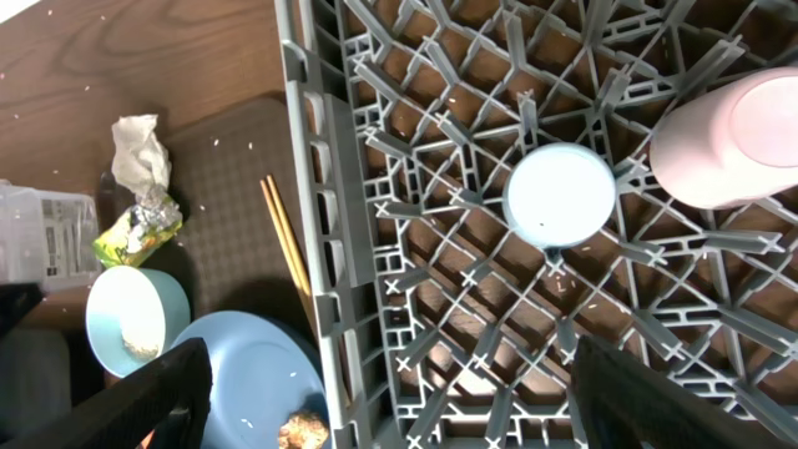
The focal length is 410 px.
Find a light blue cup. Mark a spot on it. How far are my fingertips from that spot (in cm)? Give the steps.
Where the fingertips would meet: pixel (394, 371), depth ~ 9.5 cm
Light blue cup: pixel (131, 288), depth ~ 45.6 cm
Forward = object depth - fingertip depth = 45.6 - 9.5 = 36.1 cm
Right of the fingertips ~ -29.9 cm
Down from the fingertips ~ 4.1 cm
Straight-line distance = sqrt(forward**2 + right**2 + down**2) = sqrt(36.1**2 + (-29.9)**2 + 4.1**2) = 47.1 cm
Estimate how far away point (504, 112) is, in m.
0.331
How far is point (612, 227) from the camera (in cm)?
30.3
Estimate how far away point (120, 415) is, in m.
0.066
